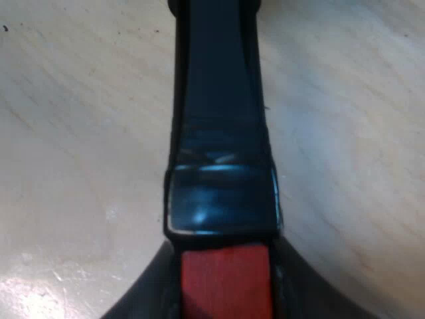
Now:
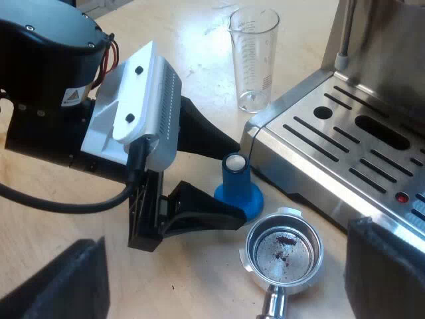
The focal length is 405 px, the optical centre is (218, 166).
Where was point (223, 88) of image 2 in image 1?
out of view
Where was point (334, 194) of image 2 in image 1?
out of view
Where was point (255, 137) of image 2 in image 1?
out of view
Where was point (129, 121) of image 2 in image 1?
out of view
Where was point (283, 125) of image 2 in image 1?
out of view
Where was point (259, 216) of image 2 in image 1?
out of view
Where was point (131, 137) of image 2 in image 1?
out of view
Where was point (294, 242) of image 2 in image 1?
out of view
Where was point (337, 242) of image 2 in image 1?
out of view
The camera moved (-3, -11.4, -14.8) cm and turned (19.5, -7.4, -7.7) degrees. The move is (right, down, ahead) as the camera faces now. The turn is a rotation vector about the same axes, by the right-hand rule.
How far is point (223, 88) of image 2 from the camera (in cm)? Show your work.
Same point in image 1: out of view, so can't triangulate
Estimated depth ≈ 53.0 cm
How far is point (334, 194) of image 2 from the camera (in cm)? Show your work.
Same point in image 1: out of view, so can't triangulate
Estimated depth ≈ 35.5 cm
